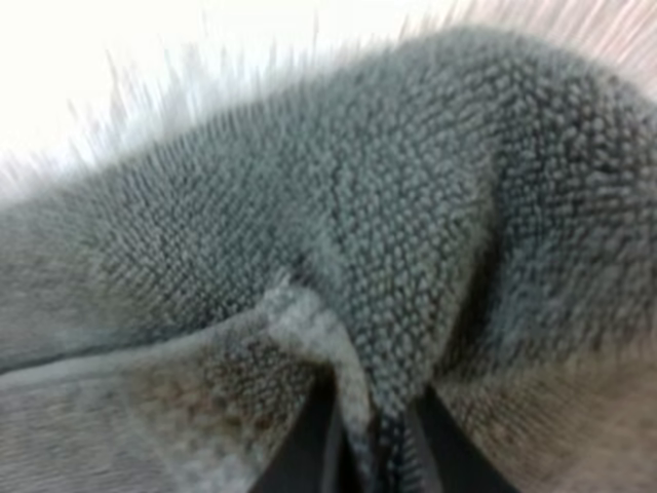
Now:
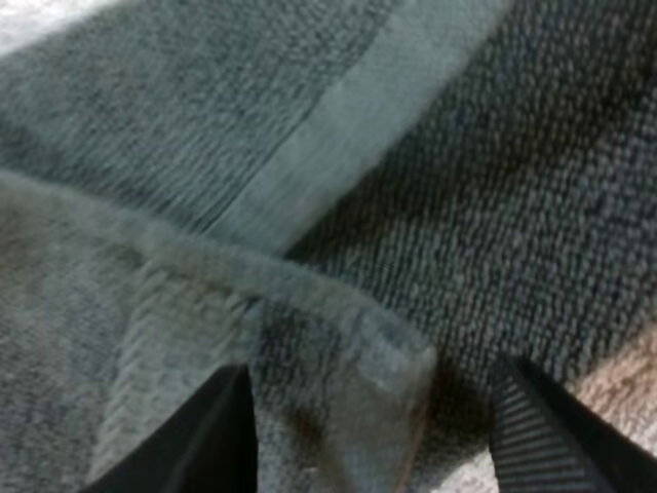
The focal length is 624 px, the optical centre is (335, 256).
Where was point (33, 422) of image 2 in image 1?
out of view
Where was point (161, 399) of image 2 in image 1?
out of view
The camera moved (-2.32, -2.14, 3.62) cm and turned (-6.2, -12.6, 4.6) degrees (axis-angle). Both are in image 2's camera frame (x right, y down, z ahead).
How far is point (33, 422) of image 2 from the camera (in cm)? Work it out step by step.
Same point in image 1: out of view, so can't triangulate
Depth by eye ~ 15.8 cm
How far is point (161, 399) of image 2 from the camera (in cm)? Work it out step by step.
Same point in image 1: out of view, so can't triangulate
Depth by eye ~ 14.7 cm
